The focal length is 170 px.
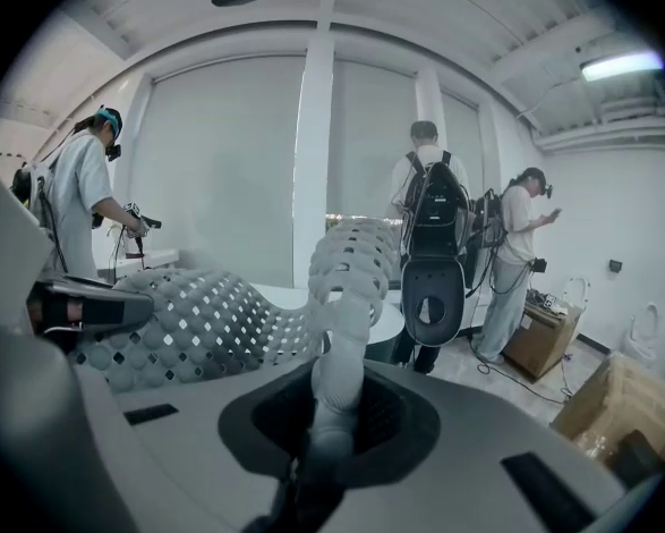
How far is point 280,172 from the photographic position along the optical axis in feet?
3.657

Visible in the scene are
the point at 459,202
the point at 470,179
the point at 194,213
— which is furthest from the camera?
the point at 470,179

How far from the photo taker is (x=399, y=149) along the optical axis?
1.192 metres

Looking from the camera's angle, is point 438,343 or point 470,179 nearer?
point 438,343

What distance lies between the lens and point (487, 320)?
3.481 ft

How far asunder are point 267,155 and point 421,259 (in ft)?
3.965

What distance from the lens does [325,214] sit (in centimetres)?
107.7

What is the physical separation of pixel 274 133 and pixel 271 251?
871 millimetres

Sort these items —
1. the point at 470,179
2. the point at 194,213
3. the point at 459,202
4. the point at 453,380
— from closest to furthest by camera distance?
the point at 459,202 → the point at 453,380 → the point at 194,213 → the point at 470,179

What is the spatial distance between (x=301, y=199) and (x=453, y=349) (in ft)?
5.626

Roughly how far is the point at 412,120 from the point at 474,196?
959mm

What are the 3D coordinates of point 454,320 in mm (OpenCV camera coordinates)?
(608, 264, 715)

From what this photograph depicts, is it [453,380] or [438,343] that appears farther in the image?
[453,380]

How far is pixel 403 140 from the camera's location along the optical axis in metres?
1.183

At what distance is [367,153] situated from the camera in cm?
117.0

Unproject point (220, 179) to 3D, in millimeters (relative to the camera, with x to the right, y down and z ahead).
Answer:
(-811, -632, 1056)

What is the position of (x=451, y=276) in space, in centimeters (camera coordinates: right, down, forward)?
(57.7, 4.2, 72.8)

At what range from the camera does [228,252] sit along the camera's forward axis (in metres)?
1.159

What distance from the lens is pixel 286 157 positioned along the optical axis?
1.098m

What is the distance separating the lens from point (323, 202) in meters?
1.060

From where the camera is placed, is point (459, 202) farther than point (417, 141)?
No

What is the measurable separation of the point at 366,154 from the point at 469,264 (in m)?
1.436

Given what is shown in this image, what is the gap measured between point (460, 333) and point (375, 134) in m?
1.962
